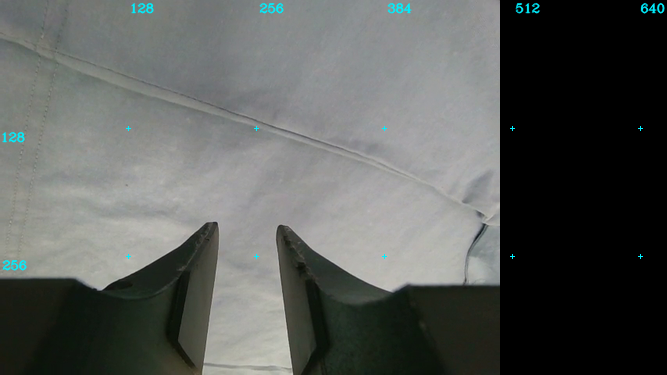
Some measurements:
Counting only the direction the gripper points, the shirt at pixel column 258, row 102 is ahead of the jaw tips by 65 mm.
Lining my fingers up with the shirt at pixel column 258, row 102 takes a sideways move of 5 mm right.
